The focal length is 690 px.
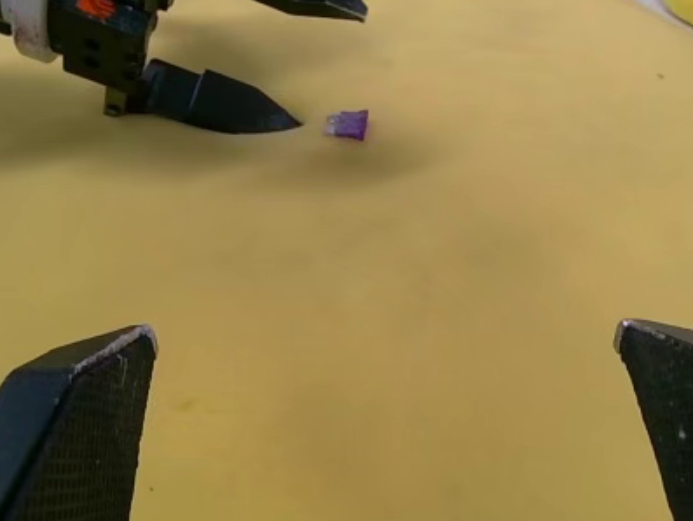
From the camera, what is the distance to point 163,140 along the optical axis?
10.82 inches

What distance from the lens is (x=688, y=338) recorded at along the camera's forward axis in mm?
90

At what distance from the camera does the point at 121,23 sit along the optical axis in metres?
0.231

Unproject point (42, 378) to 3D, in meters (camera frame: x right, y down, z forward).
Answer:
(-0.033, 0.013, 0.073)

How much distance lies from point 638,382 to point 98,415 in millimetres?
75

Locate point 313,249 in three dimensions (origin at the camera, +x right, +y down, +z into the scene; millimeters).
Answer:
(-12, -4, 241)

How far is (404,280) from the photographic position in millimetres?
234

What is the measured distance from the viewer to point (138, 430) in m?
0.096

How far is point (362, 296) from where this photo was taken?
22.7cm

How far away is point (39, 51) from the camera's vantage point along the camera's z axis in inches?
9.42

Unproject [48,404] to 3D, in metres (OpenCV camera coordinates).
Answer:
(-0.030, 0.015, 0.068)

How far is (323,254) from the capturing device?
9.40 inches

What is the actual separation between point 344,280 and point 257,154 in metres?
0.074

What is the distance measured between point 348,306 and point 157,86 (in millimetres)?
129

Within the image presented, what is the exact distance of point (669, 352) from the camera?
0.298 ft
